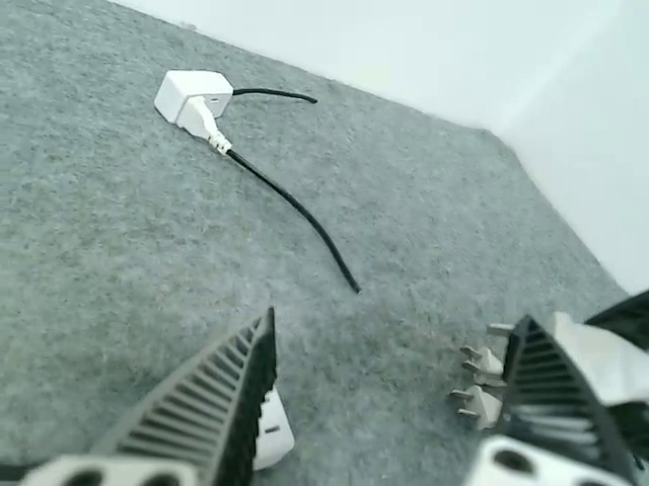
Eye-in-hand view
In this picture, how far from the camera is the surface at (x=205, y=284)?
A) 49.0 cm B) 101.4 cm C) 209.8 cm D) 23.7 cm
D)

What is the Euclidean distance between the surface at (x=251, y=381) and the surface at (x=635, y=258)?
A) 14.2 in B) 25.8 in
B)

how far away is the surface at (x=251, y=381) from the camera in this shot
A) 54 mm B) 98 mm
B)

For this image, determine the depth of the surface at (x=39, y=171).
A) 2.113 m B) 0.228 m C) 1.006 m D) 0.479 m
B)

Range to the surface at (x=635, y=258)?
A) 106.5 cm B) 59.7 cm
B)

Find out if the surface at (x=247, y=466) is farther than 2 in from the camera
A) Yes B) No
A)

